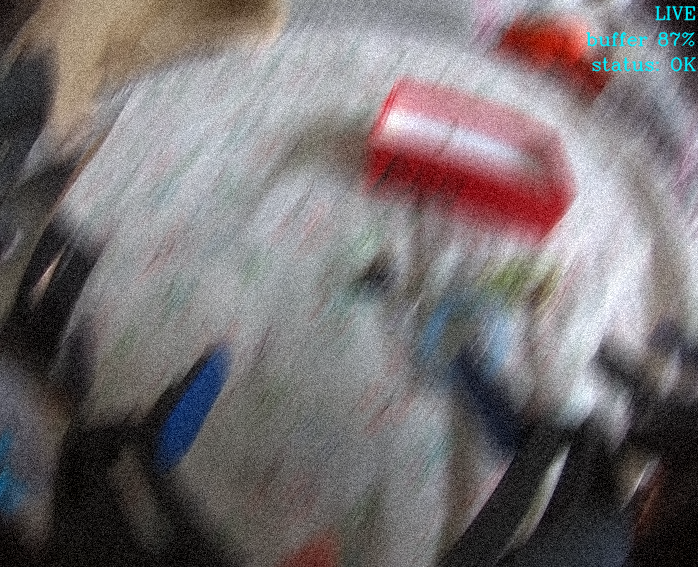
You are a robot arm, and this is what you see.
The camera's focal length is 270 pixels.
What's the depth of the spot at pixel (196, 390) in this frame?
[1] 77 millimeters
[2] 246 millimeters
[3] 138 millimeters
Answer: 1
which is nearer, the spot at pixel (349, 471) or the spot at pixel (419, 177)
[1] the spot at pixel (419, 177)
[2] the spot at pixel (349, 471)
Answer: 2
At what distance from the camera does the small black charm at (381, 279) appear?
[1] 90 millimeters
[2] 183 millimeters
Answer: 2
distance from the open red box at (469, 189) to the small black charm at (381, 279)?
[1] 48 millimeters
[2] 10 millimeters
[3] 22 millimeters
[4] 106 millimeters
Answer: 4
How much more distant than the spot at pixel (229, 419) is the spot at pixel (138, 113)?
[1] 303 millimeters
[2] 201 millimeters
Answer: 2
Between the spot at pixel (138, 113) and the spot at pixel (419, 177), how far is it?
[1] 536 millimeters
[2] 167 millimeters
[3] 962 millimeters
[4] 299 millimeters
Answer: 1
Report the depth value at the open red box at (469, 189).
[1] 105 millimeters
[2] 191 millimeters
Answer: 2
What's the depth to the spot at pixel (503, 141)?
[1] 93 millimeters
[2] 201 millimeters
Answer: 2
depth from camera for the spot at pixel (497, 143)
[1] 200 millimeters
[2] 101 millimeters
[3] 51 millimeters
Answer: 1
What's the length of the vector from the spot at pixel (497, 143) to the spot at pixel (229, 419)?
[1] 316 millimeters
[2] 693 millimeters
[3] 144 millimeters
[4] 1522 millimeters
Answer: 1
